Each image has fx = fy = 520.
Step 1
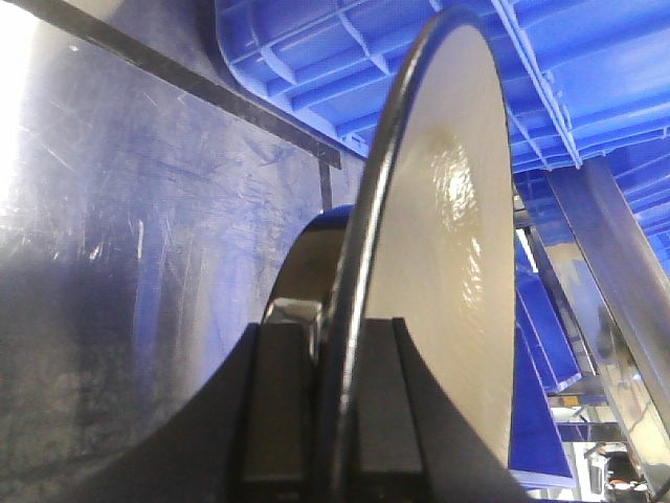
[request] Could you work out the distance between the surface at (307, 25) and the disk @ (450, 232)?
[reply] Estimated: 161 millimeters.
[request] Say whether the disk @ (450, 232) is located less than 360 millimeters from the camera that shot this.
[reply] Yep
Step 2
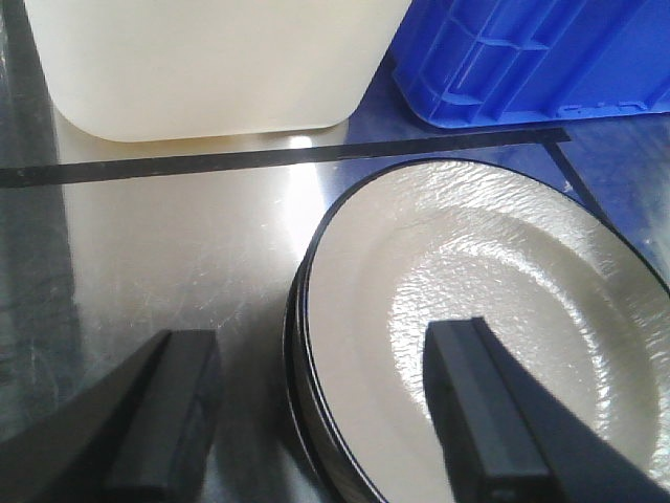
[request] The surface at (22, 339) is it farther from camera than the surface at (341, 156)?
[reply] Nope
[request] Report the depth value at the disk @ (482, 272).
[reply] 304 millimeters or so.
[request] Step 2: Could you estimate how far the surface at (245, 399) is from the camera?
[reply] Depth: 282 millimeters.
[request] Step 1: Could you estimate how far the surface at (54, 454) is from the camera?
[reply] Roughly 199 millimeters.
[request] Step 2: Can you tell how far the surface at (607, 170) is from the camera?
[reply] Its depth is about 474 millimeters.
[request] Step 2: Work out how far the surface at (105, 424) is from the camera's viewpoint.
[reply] The depth is 77 millimeters.
